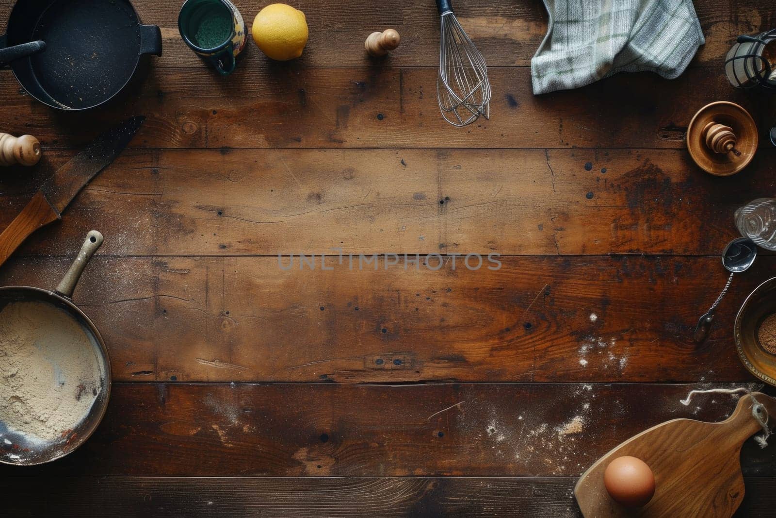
the skillet handle at (79, 265) len ... 0.07 metres.
Distance (the skillet handle at (79, 265), the brown egg at (629, 481)) ... 0.60 metres.
sensor-to-brown egg at (629, 481) distance ... 0.57 metres.
the wooden bowl at (739, 129) real width ... 0.08 metres.
breadth of the brown egg at (629, 481) ... 0.05 metres.
line length the wooden bowl at (739, 129) to the metal measuring spoon at (734, 265) ... 0.15 metres.
